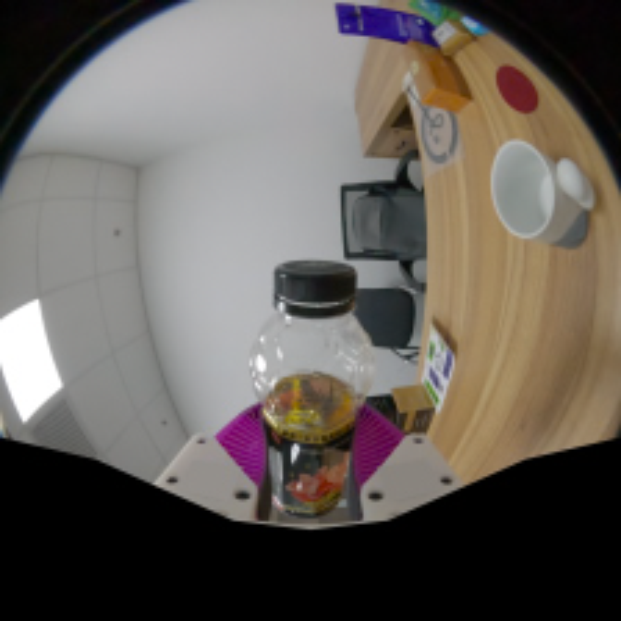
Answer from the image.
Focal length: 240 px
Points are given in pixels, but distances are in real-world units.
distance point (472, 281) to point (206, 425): 8.5 ft
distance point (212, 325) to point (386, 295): 4.3 ft
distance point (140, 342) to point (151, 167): 5.1 ft
